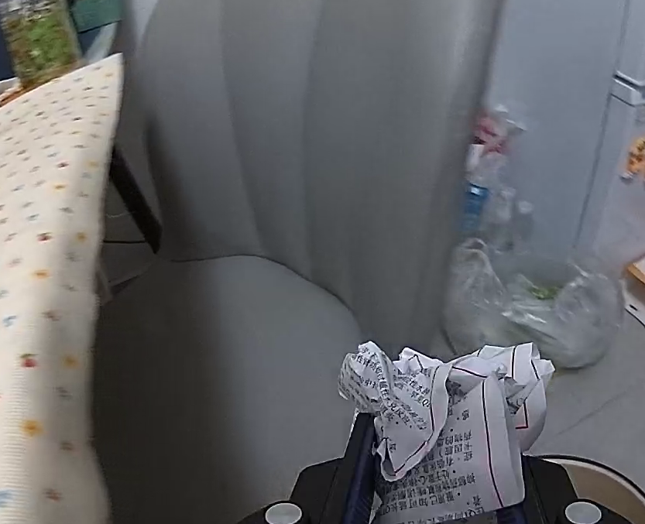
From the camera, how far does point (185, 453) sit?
0.446m

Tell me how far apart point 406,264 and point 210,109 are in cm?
34.1

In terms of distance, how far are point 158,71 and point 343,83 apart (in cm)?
26.2

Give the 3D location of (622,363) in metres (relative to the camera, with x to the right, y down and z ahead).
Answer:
(0.650, 0.218, 0.878)

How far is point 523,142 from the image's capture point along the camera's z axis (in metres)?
0.956

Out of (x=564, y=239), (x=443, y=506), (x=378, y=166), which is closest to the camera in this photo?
(x=443, y=506)

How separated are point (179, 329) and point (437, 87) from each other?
1.399 feet

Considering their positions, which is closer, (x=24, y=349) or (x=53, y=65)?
(x=24, y=349)

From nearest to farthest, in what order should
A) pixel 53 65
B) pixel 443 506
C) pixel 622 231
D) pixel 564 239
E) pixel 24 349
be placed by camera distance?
pixel 443 506, pixel 24 349, pixel 53 65, pixel 622 231, pixel 564 239

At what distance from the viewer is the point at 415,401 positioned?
0.325ft

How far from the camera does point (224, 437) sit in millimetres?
454

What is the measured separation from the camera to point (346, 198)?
46.8 cm

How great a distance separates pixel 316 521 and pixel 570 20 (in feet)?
2.930

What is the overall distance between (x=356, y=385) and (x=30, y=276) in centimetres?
19.0

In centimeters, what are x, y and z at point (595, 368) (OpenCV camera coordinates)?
(58.3, 22.7, 88.5)

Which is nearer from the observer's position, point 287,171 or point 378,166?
point 378,166

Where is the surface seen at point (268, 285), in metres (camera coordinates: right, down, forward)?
(-0.069, 0.028, 0.601)

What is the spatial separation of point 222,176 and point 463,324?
1.790 feet

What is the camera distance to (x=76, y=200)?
0.908 feet

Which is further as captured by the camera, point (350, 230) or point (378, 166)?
point (350, 230)

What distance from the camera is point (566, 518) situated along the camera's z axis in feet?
0.215

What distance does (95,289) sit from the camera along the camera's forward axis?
0.249 m

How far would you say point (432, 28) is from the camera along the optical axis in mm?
280
